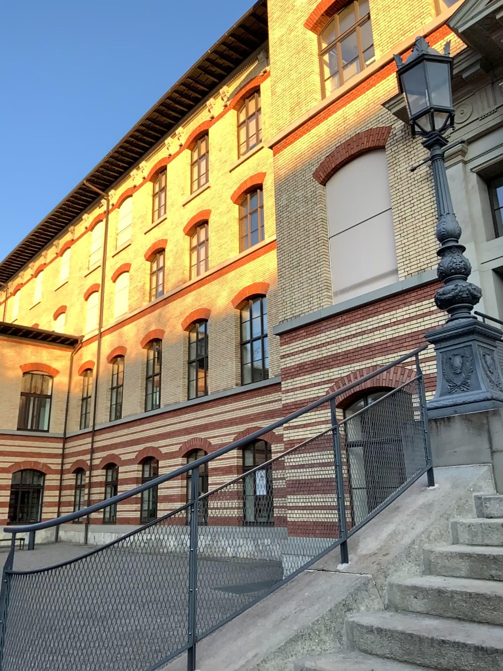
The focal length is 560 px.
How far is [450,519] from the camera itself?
11.6 feet

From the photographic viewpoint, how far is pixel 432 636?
8.12 ft

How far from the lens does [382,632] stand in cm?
262

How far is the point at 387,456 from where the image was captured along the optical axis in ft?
12.0

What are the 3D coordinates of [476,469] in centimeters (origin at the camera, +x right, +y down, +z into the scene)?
(164, 102, 405)

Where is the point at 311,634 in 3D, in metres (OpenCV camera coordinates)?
(0.30, 1.50, 2.74)

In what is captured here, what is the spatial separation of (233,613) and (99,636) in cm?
70

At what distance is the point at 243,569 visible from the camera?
2.89 m

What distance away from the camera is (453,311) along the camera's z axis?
486 centimetres

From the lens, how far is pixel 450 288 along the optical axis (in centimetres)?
490

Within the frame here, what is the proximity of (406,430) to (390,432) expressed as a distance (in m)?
0.23

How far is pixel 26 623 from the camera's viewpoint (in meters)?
2.68

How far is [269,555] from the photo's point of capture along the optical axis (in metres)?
2.97

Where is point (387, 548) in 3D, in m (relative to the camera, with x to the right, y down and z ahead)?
(0.80, 1.28, 3.26)
